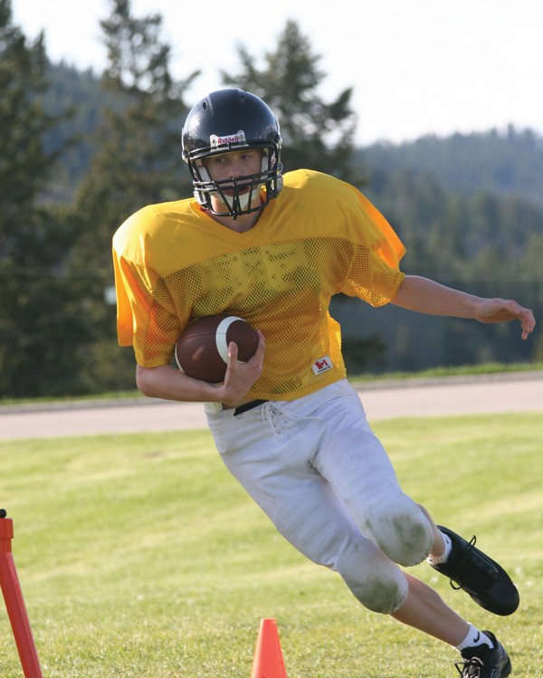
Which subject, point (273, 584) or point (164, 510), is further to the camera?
point (164, 510)

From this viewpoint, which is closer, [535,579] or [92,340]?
[535,579]

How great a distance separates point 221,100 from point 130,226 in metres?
0.64

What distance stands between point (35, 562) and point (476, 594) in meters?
12.6

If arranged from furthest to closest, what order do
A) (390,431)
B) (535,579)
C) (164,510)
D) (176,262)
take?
(390,431) > (164,510) > (535,579) > (176,262)

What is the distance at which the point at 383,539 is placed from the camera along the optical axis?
7.71 m

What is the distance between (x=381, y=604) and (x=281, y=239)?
4.72 ft

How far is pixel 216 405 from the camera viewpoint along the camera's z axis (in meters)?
8.51

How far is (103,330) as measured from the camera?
79812 mm

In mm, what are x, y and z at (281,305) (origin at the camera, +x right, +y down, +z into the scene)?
(40, -129, 8312)

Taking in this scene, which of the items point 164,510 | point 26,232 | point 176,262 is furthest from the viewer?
point 26,232

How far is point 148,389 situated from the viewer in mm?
8289

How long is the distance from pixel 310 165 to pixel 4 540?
70.1 meters

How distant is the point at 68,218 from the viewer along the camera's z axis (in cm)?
7600

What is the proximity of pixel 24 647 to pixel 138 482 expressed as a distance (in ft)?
62.1

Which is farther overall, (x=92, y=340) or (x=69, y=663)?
(x=92, y=340)

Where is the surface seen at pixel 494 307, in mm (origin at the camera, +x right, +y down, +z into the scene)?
(860, -122, 8336)

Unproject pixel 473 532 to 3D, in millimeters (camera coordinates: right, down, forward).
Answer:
(1954, 1871, 20906)

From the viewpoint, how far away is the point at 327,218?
8391 millimetres

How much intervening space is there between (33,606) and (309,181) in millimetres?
6618

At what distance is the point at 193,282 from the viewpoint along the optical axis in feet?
26.6

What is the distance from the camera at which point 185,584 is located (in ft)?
57.4

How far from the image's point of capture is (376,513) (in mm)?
7687
